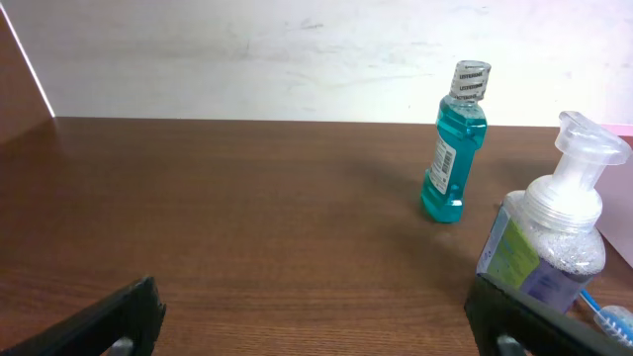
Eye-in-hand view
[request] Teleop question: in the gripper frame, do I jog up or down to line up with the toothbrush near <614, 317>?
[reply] down
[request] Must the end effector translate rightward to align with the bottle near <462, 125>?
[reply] yes
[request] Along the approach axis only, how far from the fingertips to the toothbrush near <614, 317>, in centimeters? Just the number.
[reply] 11.5
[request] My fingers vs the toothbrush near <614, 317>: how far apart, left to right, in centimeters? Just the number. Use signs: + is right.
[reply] 24.5
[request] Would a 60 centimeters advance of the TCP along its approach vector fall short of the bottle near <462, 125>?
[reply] no
